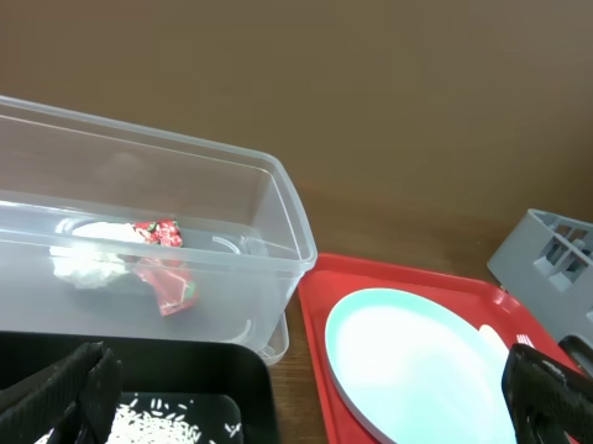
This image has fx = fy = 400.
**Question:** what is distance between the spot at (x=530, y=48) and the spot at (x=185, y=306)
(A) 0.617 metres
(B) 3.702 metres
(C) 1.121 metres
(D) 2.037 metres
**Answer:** A

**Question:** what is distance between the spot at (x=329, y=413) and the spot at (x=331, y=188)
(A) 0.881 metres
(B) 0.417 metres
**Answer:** B

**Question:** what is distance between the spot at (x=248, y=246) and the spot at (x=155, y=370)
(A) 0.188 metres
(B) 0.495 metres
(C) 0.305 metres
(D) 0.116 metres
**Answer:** A

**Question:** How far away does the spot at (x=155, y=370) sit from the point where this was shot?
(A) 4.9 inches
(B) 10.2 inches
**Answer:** B

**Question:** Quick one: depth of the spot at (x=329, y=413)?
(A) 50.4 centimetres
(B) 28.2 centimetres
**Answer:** B

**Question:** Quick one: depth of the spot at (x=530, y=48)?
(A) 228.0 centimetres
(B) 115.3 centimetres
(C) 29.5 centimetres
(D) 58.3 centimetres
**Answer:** D

